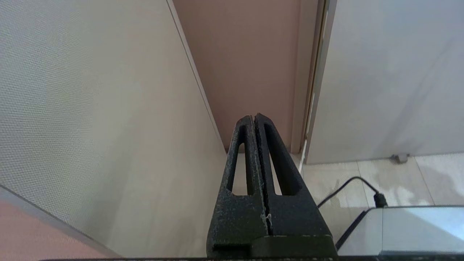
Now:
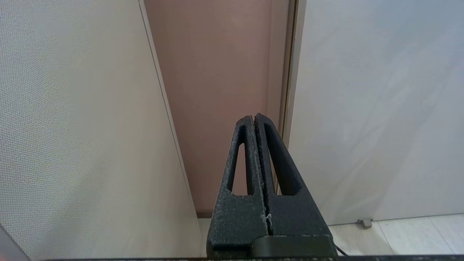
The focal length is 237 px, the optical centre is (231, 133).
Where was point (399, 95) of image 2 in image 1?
out of view
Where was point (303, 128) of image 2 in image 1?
[342, 58]
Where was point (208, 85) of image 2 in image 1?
[229, 10]
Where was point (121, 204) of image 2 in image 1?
[145, 154]
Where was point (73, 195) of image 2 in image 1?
[91, 154]
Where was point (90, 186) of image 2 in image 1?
[108, 142]
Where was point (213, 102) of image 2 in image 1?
[236, 32]
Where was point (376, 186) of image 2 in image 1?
[421, 120]
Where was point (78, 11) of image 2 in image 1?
out of view
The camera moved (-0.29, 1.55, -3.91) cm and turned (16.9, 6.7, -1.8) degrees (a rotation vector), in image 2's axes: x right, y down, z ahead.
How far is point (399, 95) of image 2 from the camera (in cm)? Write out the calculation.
Same point in image 1: out of view, so can't triangulate
Depth by eye ≈ 53.1 cm
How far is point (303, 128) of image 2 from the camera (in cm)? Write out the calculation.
Same point in image 1: (342, 58)
Lens distortion: small
Without the rotation = (342, 58) rotated by (-16.9, -6.7, 1.8) degrees = (307, 135)
Disparity in y = 135 − 128 = 7 px, too small to triangulate
Depth by eye ≈ 58.4 cm
